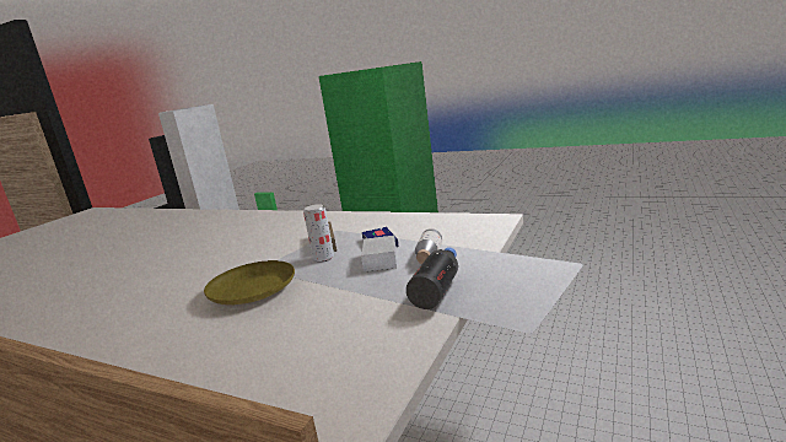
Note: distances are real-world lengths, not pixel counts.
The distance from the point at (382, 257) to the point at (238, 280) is 34.6 cm.
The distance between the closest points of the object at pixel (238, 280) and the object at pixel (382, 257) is 15.2 cm.
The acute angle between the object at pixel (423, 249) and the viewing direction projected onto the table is 17°.
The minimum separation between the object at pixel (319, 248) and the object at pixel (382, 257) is 8.1 cm.
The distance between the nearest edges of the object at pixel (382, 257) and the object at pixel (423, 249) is 4.4 cm.
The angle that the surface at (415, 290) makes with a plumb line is 0°.
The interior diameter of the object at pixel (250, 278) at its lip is 19.3 cm.
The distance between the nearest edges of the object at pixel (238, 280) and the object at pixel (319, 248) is 7.0 cm.
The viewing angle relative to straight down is 72°.
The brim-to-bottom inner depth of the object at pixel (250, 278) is 2.4 cm.
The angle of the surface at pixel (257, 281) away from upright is 89°.
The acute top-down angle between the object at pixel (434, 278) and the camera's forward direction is 25°.
